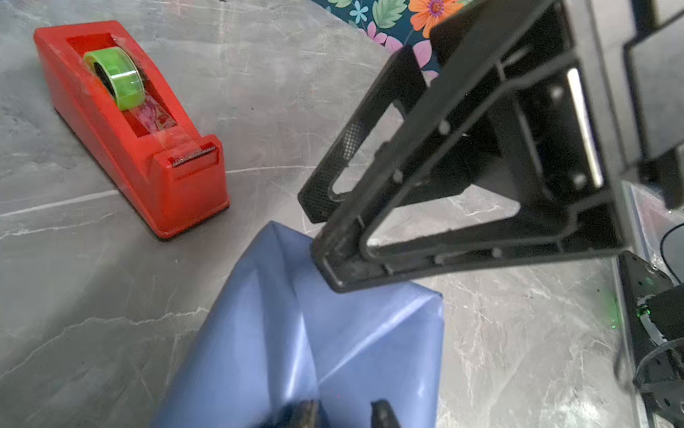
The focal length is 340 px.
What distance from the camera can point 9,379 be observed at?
18.3 cm

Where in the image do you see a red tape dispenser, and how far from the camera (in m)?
(128,127), 0.235 m

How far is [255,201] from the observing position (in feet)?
1.000

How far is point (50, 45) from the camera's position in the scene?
9.39 inches

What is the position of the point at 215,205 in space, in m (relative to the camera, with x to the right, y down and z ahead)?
(-0.100, -0.006, 0.272)

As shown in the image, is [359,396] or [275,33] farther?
[275,33]

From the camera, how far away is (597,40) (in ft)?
0.252

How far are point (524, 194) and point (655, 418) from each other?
37.3cm

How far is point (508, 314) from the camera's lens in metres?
0.329

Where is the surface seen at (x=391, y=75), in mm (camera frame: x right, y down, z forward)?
(21, -55, 148)

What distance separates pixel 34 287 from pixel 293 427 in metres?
0.222

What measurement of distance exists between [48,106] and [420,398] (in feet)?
1.167

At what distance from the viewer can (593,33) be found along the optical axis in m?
0.077

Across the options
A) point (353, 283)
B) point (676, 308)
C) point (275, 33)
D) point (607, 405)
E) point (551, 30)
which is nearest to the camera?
point (551, 30)

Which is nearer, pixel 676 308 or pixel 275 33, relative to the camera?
pixel 676 308

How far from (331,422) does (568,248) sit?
8.0 centimetres

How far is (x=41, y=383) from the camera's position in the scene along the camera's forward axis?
18.6cm

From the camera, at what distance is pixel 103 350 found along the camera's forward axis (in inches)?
8.06
